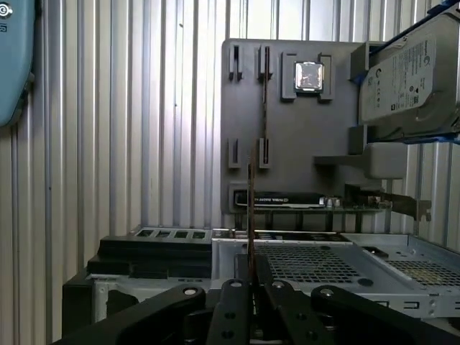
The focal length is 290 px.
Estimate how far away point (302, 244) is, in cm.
30.6
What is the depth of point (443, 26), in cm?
22.5
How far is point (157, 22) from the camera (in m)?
0.346
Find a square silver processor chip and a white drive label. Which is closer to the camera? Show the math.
Square silver processor chip: pixel (309, 72), depth ~ 33.7 cm
White drive label: pixel (397, 85), depth ~ 27.9 cm
Depths: 27.9 < 33.7
Answer: white drive label
